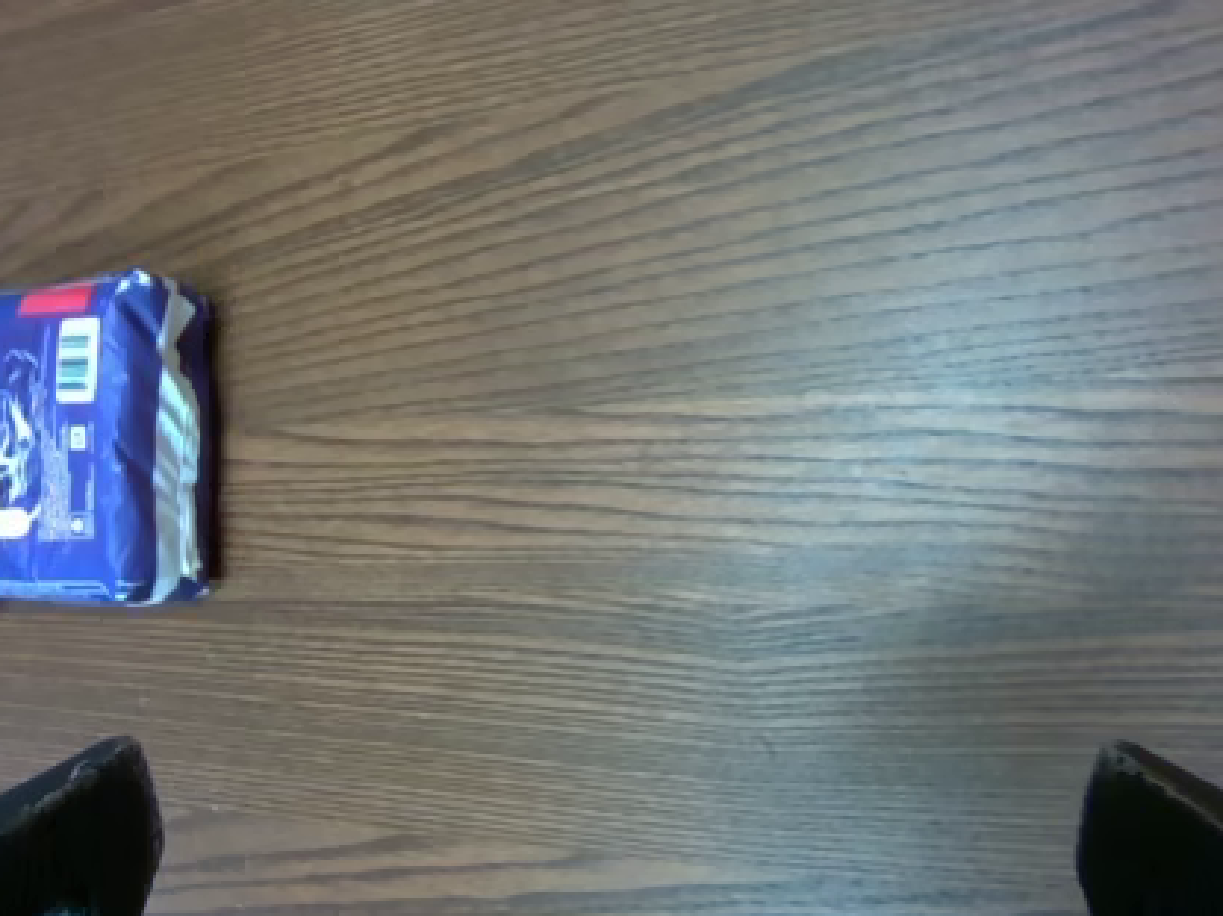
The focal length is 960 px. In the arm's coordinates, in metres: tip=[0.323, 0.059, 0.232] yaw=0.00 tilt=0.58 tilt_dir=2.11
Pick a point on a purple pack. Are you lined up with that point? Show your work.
Purple pack: pixel (63, 496)
Spot straight below the gripper: (845, 590)
Error right in the picture ≈ -0.295 m
Error up in the picture ≈ 0.031 m
Picture right, in the arm's axes = (cos(yaw), sin(yaw)) = (cos(0.00), sin(0.00)) = (1.000, 0.000)
Picture up, in the arm's axes = (-sin(yaw), cos(yaw)) = (0.000, 1.000)
Move = error right × picture right + error up × picture up = -0.295 × (1.000, 0.000) + 0.031 × (0.000, 1.000) = (-0.295, 0.031) m
Goal = tip + move = (0.323, 0.059) + (-0.295, 0.031) = (0.028, 0.090) m
Distance to move = √((-0.295)² + 0.031²) = 0.297 m
Lined up (within 0.02 m)? 0.297 ≥ 0.02, so no
